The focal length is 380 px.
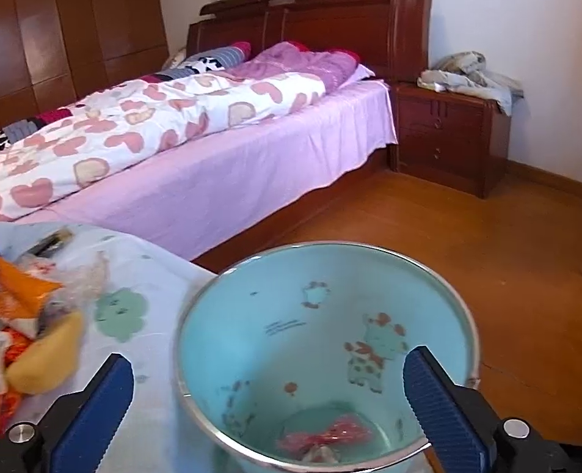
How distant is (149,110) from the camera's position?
3.741ft

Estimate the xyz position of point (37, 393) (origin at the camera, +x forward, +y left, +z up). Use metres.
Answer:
(0.181, 0.156, -0.097)

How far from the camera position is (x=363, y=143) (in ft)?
5.499

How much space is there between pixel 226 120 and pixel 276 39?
1.299m

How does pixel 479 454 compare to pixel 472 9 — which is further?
pixel 472 9

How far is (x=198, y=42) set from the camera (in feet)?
8.902

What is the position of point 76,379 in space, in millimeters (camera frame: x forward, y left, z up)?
(210, 143, -95)

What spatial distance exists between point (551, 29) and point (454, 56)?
1.872 feet

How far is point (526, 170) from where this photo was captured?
5.719 ft

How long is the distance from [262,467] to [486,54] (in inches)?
81.04

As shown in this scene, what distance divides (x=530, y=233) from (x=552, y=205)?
35.9 centimetres

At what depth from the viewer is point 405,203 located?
1.632 m

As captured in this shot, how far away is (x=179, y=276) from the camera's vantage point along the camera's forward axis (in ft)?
1.148

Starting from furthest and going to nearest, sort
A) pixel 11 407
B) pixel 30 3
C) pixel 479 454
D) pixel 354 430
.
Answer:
pixel 30 3 > pixel 354 430 > pixel 11 407 > pixel 479 454

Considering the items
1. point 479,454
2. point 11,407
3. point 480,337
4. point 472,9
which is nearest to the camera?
point 479,454

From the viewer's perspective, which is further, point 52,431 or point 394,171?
point 394,171

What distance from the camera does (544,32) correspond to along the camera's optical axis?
1.324 metres

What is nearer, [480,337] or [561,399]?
[561,399]

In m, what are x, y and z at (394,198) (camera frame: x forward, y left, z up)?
(1.687, -0.477, 0.177)

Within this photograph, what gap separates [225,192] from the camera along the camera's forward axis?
119.7 cm

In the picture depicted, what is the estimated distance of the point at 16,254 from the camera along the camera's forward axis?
371mm

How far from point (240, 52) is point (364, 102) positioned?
112.1cm

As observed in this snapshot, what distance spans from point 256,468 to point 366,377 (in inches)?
9.44
